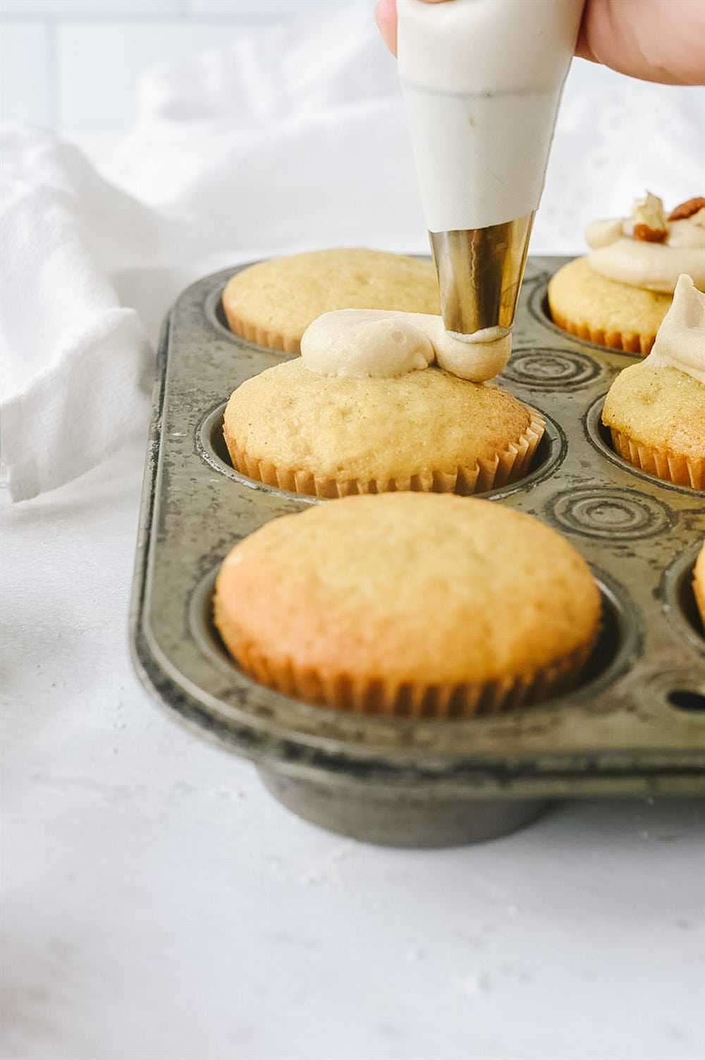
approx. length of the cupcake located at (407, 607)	2.9 in.
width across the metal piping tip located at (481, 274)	1.0 in.
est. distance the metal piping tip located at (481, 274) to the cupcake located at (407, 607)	3.3 in.
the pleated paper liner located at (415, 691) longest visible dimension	2.4 in.
